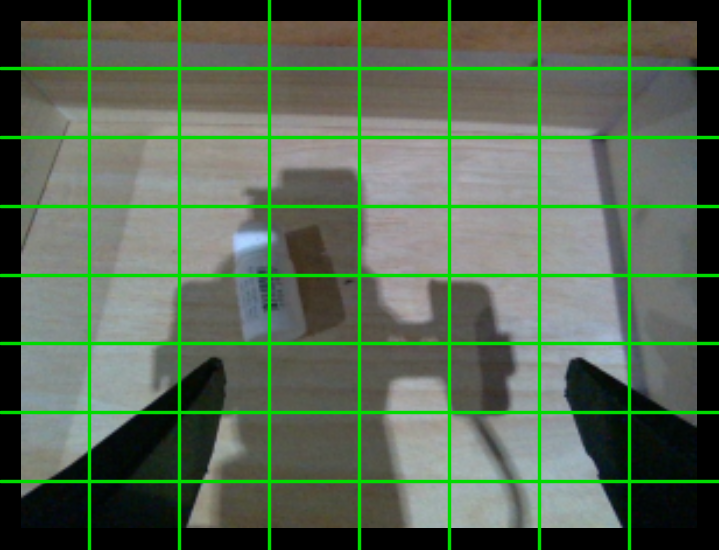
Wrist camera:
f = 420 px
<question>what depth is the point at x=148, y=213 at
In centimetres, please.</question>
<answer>24.3</answer>
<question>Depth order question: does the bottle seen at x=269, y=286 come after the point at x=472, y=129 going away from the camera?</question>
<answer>no</answer>
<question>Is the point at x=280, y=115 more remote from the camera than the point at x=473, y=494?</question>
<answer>yes</answer>
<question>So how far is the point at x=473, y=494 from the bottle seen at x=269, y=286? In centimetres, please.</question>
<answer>13.5</answer>
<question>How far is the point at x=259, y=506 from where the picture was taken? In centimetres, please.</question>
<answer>19.2</answer>
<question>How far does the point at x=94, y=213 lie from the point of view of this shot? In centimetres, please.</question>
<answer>24.4</answer>
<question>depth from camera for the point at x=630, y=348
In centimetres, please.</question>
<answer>21.4</answer>
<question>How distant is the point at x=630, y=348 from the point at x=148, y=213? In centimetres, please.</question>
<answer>27.4</answer>
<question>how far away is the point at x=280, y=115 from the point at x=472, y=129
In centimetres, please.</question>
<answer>11.7</answer>
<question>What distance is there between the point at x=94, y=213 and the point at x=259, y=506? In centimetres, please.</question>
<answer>18.7</answer>
